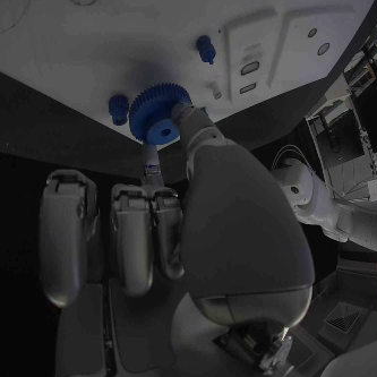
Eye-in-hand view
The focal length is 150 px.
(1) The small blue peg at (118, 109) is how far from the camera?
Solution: 13.2 cm
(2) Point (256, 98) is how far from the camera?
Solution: 22.6 cm
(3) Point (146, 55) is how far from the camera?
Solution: 10.6 cm
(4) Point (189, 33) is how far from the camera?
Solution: 9.9 cm
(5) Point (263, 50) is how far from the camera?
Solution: 12.2 cm
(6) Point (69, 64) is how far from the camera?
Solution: 7.9 cm
